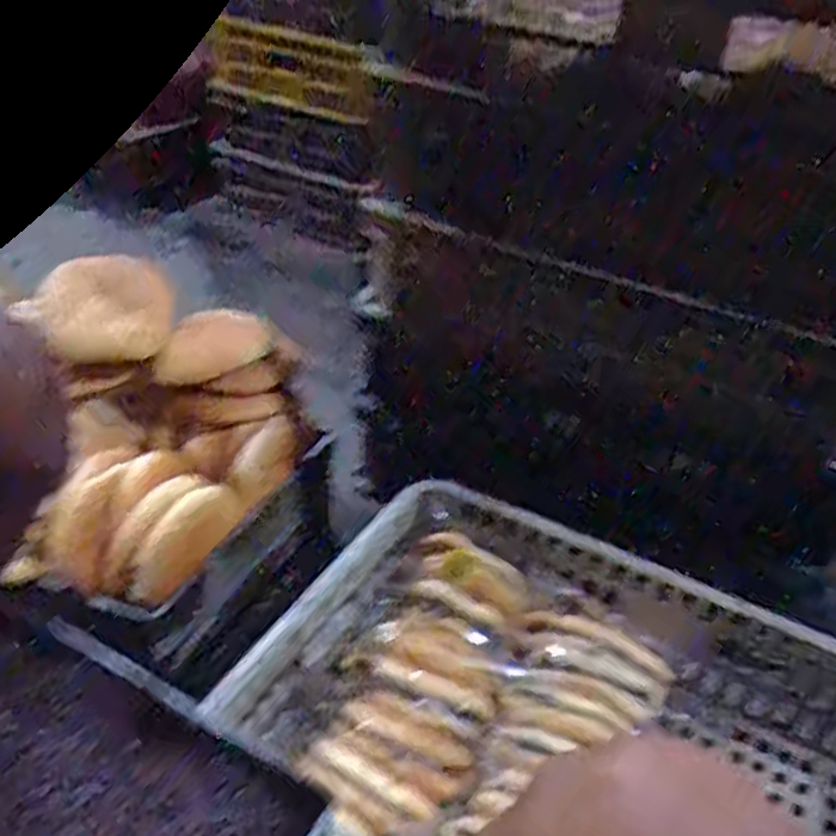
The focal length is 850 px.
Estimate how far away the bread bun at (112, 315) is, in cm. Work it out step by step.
Edge pixels: (34, 305), (175, 305)
Real size: about 15.3 cm
Apparent size = 175 - 34 = 141 px
Depth = focal length * real size / apparent size = 850 * 15.3 / 141 = 92.2 cm
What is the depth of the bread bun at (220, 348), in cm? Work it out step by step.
Edge pixels: (153, 377), (270, 324)
Real size: about 14.3 cm
Apparent size = sqrt((270 - 153)^2 + (377 - 324)^2) = 128 px
Depth = focal length * real size / apparent size = 850 * 14.3 / 128 = 95.0 cm
